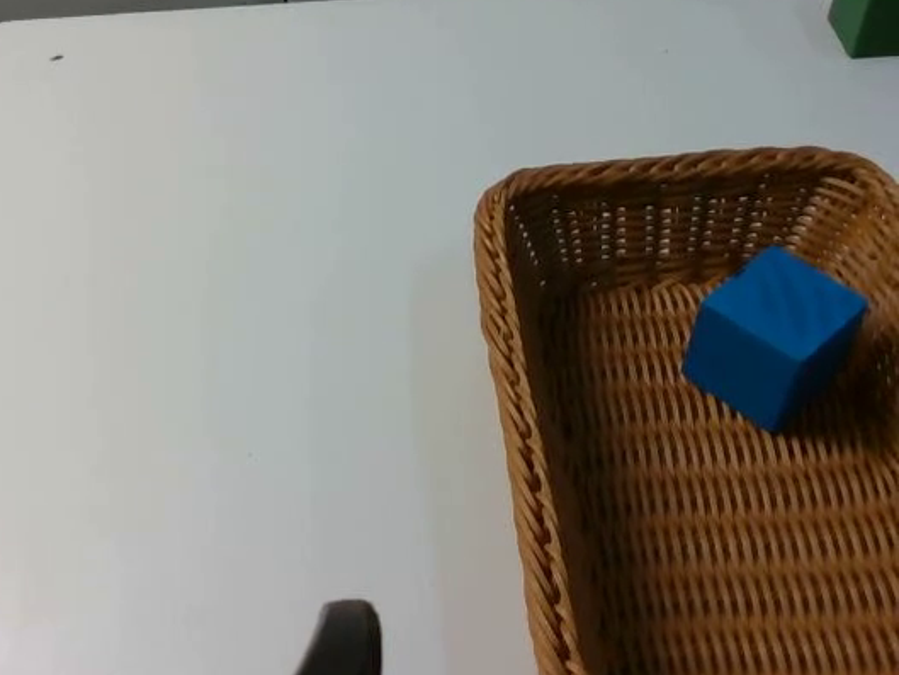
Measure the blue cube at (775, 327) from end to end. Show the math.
True size: about 6.9 cm
Endpoints: (728, 401), (814, 269)
Apparent size = sqrt((814 - 728)^2 + (401 - 269)^2) = 158 px
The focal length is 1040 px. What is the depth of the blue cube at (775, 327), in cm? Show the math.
Distance = focal length * true size / apparent size = 1040 * 6.9 / 158 = 45.4 cm
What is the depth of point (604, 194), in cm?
51.7
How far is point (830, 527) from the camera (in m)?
0.445
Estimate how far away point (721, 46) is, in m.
0.693
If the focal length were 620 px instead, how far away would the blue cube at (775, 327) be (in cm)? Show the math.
Distance = focal length * true size / apparent size = 620 * 6.9 / 158 = 27.1 cm
